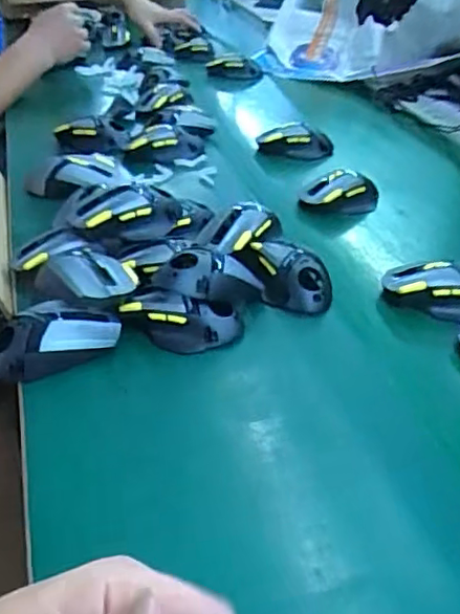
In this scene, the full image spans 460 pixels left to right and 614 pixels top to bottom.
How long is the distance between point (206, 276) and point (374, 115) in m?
0.739

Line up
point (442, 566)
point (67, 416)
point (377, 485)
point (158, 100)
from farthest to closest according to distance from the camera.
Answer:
1. point (158, 100)
2. point (67, 416)
3. point (377, 485)
4. point (442, 566)

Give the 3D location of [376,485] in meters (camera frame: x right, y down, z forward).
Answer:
(0.108, 0.132, 0.446)

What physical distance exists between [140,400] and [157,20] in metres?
1.181

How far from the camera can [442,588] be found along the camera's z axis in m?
0.379

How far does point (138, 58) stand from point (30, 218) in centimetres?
58.7

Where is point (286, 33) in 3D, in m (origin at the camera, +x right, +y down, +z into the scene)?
(0.124, -0.595, 1.379)

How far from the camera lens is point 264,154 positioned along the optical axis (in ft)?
3.057

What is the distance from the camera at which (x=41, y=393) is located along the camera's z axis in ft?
1.696

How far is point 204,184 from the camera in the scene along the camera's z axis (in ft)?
2.713

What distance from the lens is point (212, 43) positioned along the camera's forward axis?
141.0 centimetres

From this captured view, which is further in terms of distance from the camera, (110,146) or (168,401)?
(110,146)

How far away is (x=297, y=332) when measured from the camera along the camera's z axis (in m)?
0.579

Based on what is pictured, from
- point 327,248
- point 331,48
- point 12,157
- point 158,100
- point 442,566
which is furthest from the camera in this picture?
point 331,48

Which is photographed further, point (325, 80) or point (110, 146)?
point (325, 80)

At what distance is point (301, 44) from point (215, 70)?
8.17 inches

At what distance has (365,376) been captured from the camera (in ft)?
1.777

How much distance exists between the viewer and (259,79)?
129.2cm

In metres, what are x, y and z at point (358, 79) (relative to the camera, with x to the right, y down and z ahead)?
(0.252, -0.443, 1.225)

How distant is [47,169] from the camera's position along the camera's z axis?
792mm

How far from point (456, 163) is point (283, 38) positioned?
23.67 inches

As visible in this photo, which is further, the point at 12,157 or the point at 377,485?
the point at 12,157

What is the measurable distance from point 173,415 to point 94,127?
58.4 cm
